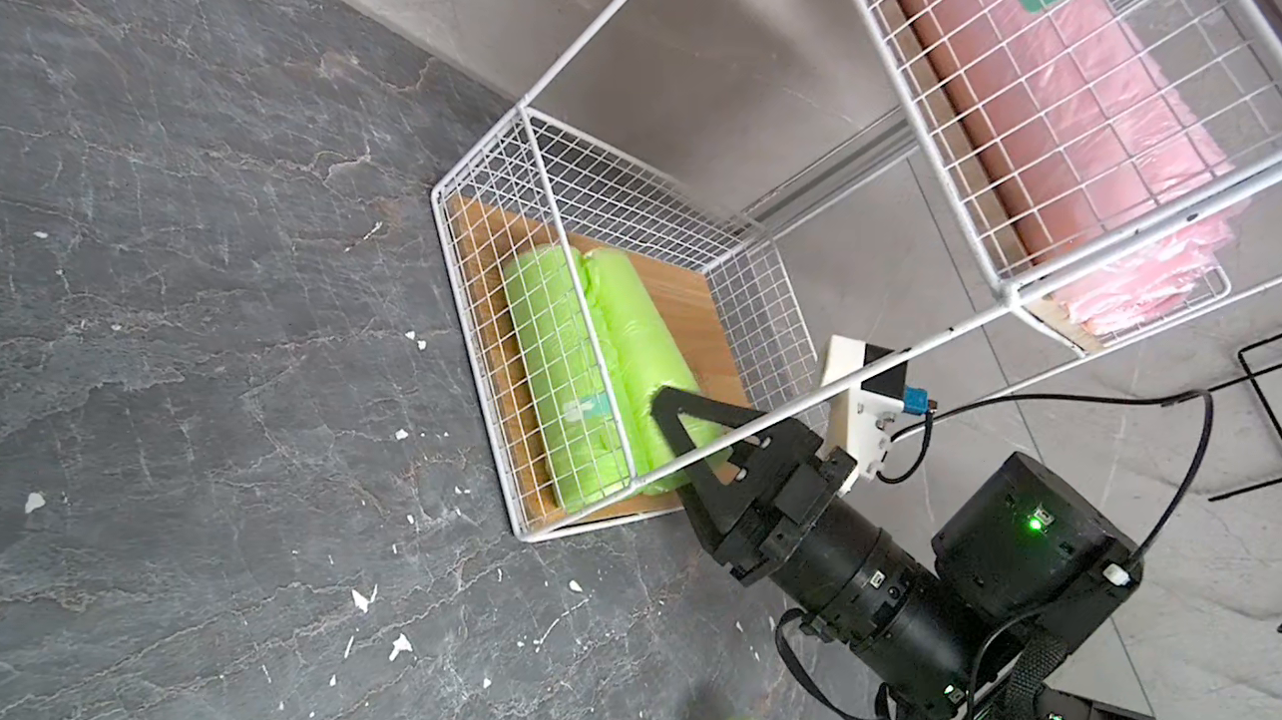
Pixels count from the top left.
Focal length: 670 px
If I put my fingers on the left side of the outermost pink roll near (1094, 146), from the camera's view, are they between the outermost pink roll near (1094, 146) and the light green roll near (536, 278)? yes
If the lens is focused on the outermost pink roll near (1094, 146), should I tell the photographer to turn the focus farther or nearer to sharpen the light green roll near (536, 278)? farther
Would choosing the outermost pink roll near (1094, 146) be an error if the request was for whichever of the outermost pink roll near (1094, 146) and the light green roll near (536, 278) is further right in the image? no
If the camera moved only as far as the outermost pink roll near (1094, 146) is away, would it still fall short of the light green roll near (536, 278)? yes
